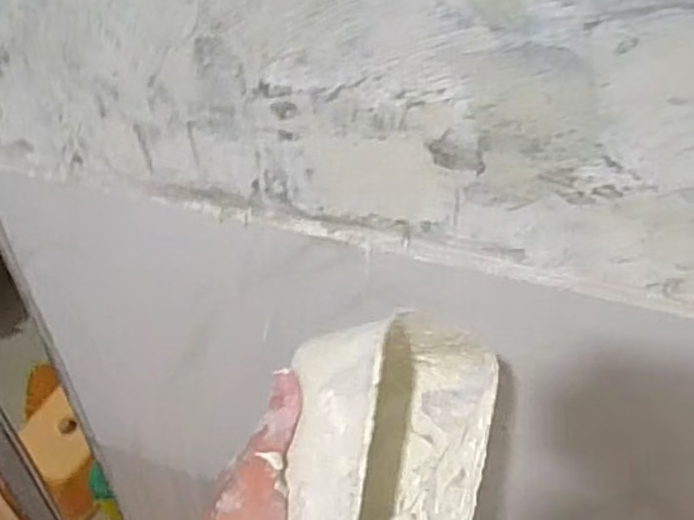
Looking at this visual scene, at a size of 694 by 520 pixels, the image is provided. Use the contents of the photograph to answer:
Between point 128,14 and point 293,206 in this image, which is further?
point 293,206

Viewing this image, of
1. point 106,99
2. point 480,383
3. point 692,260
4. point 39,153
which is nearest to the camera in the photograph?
point 480,383

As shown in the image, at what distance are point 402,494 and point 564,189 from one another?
217 mm

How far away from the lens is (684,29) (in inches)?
15.61

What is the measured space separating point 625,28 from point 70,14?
1.168ft

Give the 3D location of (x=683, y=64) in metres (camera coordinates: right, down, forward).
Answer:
(0.173, -0.101, 0.408)

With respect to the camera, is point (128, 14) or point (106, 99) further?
point (106, 99)

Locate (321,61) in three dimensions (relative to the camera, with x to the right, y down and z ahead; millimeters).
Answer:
(-17, -125, 465)

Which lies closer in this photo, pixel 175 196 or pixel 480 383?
pixel 480 383

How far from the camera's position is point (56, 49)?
1.710 ft

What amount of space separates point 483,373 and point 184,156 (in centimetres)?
27.8

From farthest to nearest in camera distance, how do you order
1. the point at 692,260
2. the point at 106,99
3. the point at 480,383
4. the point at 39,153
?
1. the point at 39,153
2. the point at 106,99
3. the point at 692,260
4. the point at 480,383

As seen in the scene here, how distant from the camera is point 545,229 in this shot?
504mm

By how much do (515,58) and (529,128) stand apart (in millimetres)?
45

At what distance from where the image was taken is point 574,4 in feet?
1.322

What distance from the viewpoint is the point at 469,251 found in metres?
0.533

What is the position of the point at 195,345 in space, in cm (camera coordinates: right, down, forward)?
(-15.4, 8.7, 71.5)

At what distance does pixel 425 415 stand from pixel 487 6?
0.238 metres

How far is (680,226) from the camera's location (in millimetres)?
473

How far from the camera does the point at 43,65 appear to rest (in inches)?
21.21

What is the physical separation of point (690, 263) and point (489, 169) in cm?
13.9

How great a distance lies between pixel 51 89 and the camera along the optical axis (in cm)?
55.1

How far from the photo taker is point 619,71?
41.9cm
